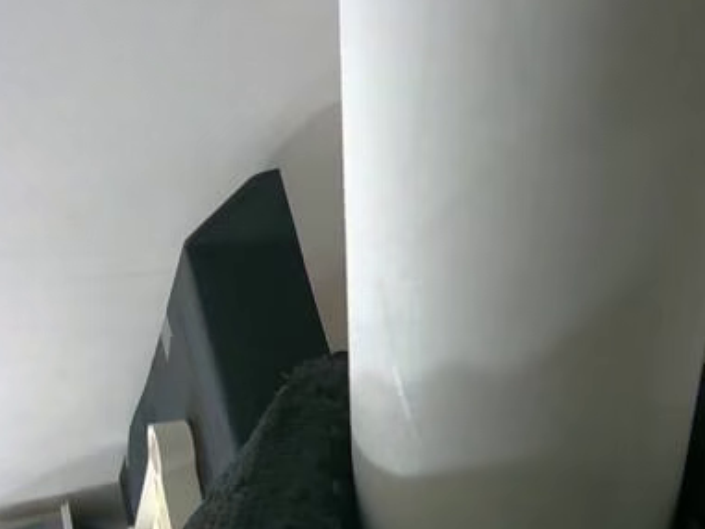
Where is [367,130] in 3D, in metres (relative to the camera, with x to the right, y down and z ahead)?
(0.001, -0.010, 0.060)

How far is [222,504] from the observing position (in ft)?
0.203

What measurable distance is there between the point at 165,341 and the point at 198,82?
0.979 feet

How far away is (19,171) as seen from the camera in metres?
0.622

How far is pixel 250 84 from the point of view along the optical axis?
0.605 meters

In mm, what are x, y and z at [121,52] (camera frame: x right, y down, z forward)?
(-159, -146, 551)

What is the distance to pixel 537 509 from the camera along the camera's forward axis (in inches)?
2.25

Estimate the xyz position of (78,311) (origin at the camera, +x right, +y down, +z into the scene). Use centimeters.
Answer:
(-28.0, 5.0, 80.4)

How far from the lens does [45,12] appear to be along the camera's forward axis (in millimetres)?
516

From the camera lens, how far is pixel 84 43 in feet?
1.770

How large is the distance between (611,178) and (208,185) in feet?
2.175

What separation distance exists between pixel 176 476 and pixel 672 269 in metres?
0.685

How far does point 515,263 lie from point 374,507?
0.081ft

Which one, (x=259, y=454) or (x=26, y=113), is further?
(x=26, y=113)

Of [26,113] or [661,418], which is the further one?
[26,113]

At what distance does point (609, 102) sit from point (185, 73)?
0.560m

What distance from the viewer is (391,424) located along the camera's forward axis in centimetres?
6.1

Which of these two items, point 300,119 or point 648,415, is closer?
point 648,415

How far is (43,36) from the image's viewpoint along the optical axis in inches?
20.84

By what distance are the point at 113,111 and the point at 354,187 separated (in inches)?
22.45

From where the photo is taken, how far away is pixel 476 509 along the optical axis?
58 millimetres
